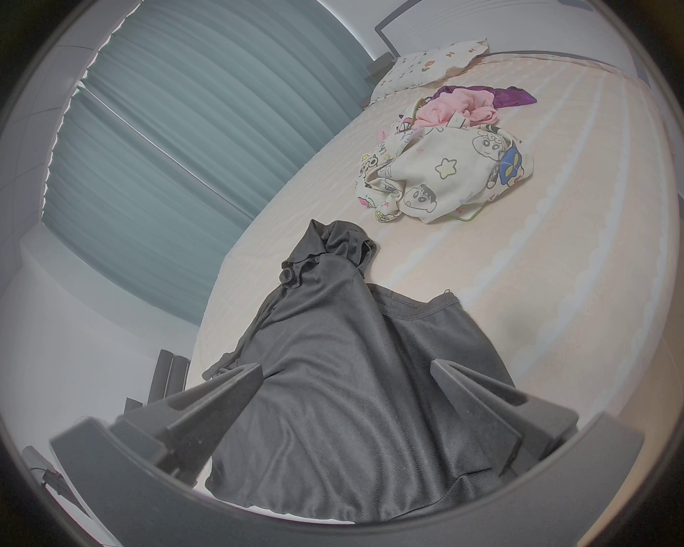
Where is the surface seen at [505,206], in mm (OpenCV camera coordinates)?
(188, -78, 161)

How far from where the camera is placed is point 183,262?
1.503 meters

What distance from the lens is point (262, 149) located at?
1.207 m

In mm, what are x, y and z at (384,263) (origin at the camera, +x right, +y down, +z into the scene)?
(57, -14, 241)

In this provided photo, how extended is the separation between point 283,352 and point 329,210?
13.00 inches

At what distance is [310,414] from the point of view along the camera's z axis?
18.2 cm

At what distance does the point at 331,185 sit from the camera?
52.8cm

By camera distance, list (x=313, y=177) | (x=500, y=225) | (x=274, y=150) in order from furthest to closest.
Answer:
(x=274, y=150)
(x=313, y=177)
(x=500, y=225)

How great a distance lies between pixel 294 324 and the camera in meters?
0.290

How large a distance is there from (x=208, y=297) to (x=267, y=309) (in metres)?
2.031

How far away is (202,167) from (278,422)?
5.625ft

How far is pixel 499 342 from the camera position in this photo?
0.115 meters

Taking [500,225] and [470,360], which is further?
[500,225]

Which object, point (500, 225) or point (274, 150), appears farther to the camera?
point (274, 150)

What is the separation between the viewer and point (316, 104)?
1.118m

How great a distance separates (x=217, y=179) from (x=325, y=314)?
1.596 m

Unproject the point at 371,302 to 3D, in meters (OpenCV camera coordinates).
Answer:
(0.034, 0.033, 0.208)

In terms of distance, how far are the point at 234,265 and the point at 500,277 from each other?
1000 millimetres

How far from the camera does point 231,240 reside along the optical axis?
5.111 feet

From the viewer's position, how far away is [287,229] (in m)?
0.570

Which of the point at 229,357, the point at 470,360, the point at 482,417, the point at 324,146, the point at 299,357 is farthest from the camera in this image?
the point at 324,146

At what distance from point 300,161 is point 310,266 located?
1.405 m

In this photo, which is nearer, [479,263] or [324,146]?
[479,263]
